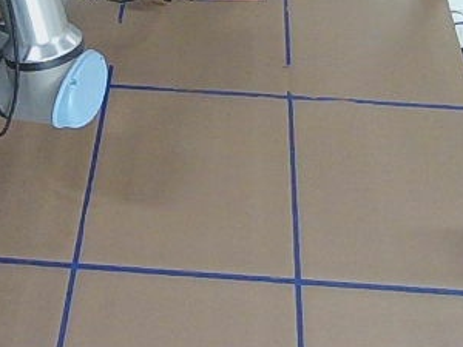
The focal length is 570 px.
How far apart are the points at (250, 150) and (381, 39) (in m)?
0.450
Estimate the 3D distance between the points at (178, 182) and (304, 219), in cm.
25.2
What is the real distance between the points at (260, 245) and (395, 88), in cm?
49.1
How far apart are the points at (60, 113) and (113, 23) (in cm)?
59.6
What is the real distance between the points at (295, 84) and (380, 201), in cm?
31.3
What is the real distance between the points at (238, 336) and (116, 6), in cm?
81.3
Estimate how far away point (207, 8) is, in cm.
139.5
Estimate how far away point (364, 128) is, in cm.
119.2
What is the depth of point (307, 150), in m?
1.164
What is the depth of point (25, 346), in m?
0.947
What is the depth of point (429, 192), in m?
1.113
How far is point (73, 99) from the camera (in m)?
0.792
